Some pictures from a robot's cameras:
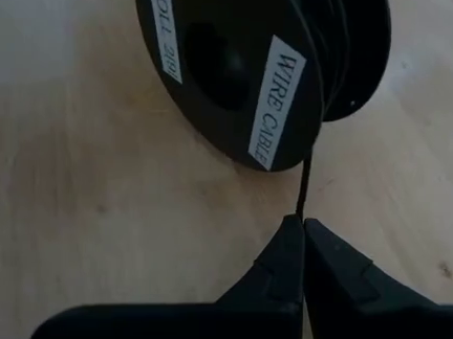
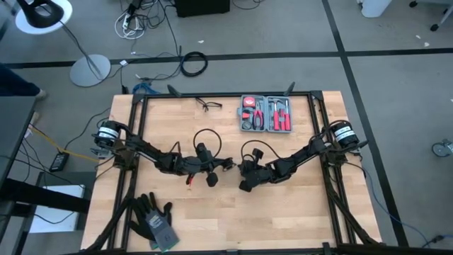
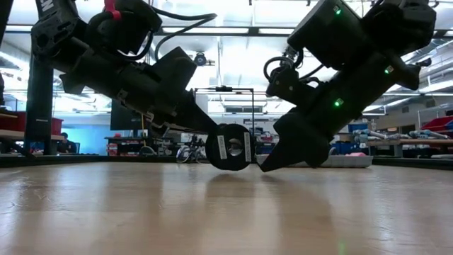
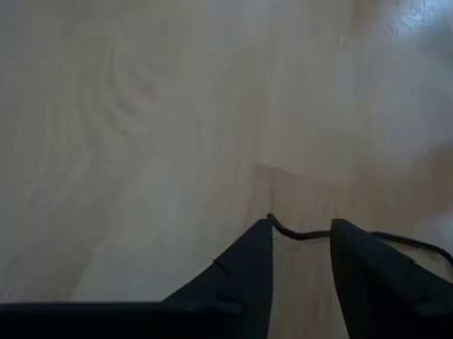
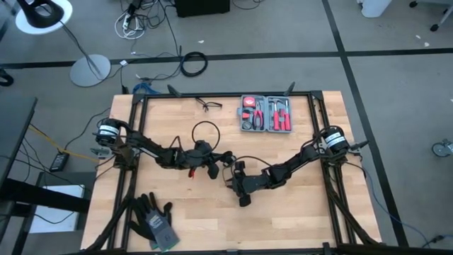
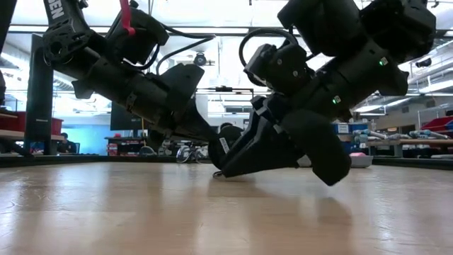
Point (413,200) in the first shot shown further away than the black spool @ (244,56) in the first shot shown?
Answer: yes
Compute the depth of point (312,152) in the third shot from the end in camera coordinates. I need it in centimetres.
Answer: 14.1
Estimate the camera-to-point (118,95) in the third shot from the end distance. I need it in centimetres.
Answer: 13.4
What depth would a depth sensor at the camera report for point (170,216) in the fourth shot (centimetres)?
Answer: 11.3
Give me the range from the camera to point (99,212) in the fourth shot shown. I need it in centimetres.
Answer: 10.9
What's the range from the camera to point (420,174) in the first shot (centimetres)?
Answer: 12.9
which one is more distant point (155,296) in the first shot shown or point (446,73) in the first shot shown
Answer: point (446,73) in the first shot shown
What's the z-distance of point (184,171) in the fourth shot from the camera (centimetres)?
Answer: 12.3
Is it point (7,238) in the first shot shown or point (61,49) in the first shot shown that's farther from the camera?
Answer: point (61,49) in the first shot shown
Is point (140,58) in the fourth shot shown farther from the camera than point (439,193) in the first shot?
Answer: yes
